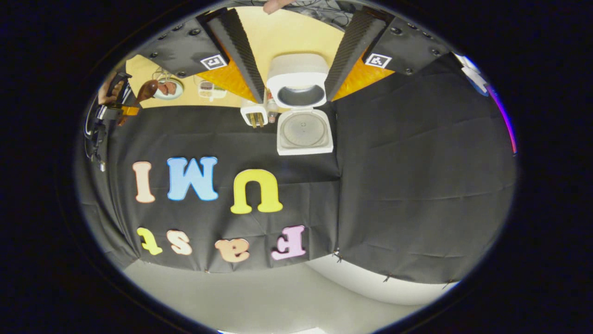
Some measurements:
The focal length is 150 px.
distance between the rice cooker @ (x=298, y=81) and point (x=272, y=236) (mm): 1151
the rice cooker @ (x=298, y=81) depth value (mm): 480
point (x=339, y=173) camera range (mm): 1290
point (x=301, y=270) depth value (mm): 2411
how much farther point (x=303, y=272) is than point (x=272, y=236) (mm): 1303
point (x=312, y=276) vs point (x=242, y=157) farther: point (x=312, y=276)
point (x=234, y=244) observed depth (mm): 878
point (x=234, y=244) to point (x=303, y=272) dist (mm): 2464
